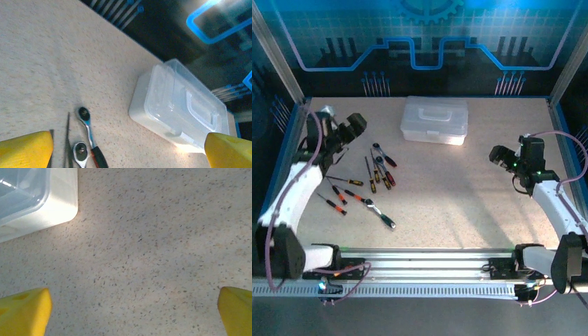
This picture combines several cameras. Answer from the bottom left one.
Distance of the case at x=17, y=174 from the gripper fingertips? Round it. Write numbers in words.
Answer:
twenty-one centimetres
